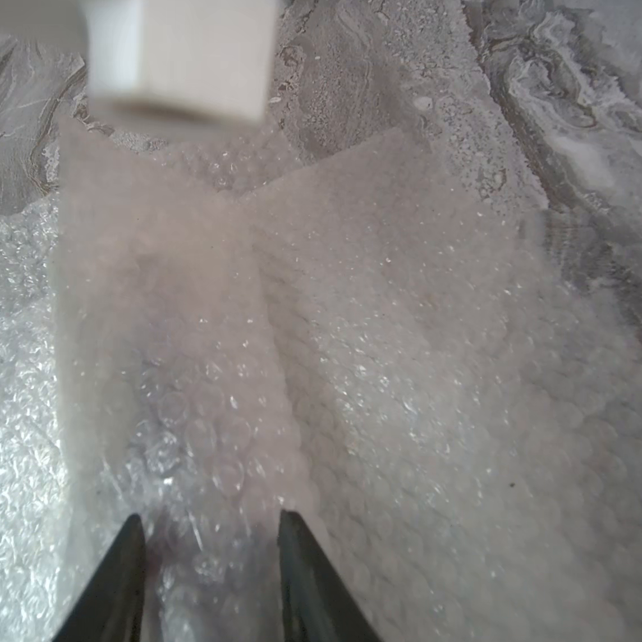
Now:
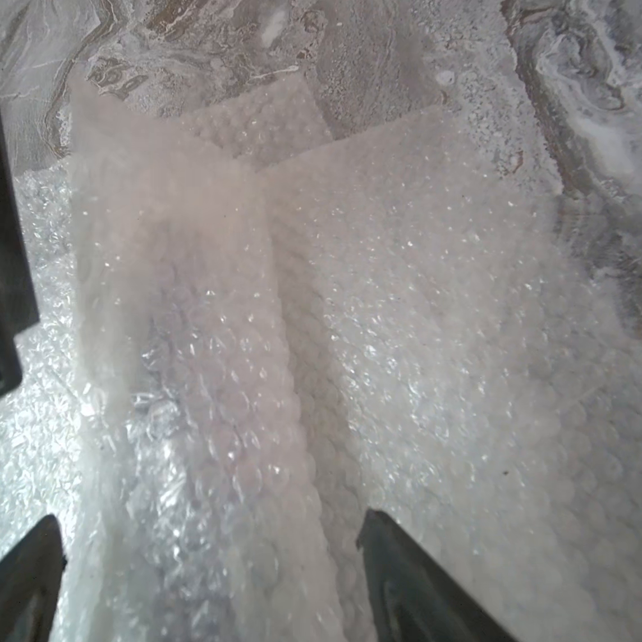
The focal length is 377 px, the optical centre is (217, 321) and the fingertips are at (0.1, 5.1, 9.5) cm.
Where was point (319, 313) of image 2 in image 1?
[306, 337]
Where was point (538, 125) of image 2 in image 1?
[517, 144]
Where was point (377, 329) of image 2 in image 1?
[366, 348]
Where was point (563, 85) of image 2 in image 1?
[537, 106]
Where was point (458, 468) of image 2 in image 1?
[463, 485]
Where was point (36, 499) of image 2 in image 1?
[18, 566]
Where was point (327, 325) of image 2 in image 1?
[315, 347]
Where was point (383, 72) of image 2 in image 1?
[363, 100]
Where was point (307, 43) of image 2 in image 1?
[287, 76]
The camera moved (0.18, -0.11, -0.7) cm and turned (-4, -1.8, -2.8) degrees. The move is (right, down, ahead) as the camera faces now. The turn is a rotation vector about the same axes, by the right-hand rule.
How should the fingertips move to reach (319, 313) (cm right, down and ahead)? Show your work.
In image 1: (306, 337)
Lens distortion: small
Without the rotation = (306, 337) rotated by (4, 1.8, 2.8) degrees = (318, 315)
Shift in y = 315 - 313 = 2 px, too small to triangulate
Depth by eye: about 17.6 cm
Right of the camera = (x - centre x) * depth / focal length = (319 - 217) * 17.6 / 377 = 4.8 cm
Down from the camera = (y - centre y) * depth / focal length = (313 - 321) * 17.6 / 377 = -0.4 cm
From the fingertips = (right, down, depth) - fingertips = (4.8, -0.4, 17.6) - (0.1, 5.1, 9.5) = (4.7, -5.5, 8.1) cm
Between the fingers? no
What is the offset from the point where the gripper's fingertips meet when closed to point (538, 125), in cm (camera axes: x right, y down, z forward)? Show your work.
In image 1: (517, 144)
Lens distortion: small, but non-square pixels can throw off triangulation
Depth by eye: about 18.8 cm
Right of the camera: about 16.1 cm
Down from the camera: about -9.1 cm
From the fingertips = (right, down, depth) - fingertips = (16.1, -9.1, 18.8) - (0.1, 5.1, 9.5) = (16.0, -14.2, 9.3) cm
Between the fingers? no
